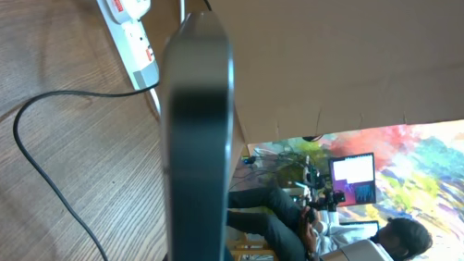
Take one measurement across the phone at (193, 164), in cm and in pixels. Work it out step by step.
True span ≈ 1.1 cm
Edge pixels: (164, 163), (229, 166)
Span in pixels = √((229 - 164)² + (166 - 163)²) = 65 px
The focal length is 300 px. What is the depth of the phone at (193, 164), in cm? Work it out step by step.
Distance from the camera = focal length × true span / span in pixels = 300 × 1.1 / 65 = 5.1 cm
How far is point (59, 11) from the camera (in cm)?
35.6
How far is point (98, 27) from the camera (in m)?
0.412
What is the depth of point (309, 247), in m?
1.688
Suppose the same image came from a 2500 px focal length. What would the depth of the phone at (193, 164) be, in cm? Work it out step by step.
Distance from the camera = focal length × true span / span in pixels = 2500 × 1.1 / 65 = 42.3 cm
